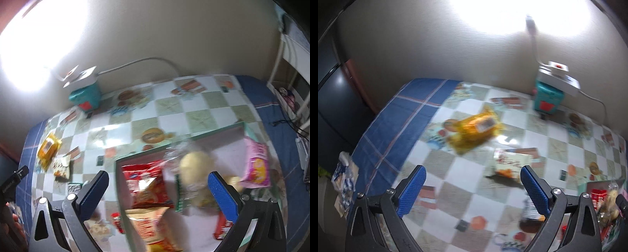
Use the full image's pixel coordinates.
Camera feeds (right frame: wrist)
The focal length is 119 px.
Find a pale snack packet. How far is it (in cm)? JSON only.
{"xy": [511, 162], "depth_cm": 21.9}
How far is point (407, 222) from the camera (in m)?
0.171
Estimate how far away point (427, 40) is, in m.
0.314
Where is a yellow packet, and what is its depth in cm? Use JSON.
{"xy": [474, 131], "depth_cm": 24.9}
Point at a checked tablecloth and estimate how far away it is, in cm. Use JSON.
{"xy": [513, 209], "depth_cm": 18.3}
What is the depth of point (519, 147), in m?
0.256
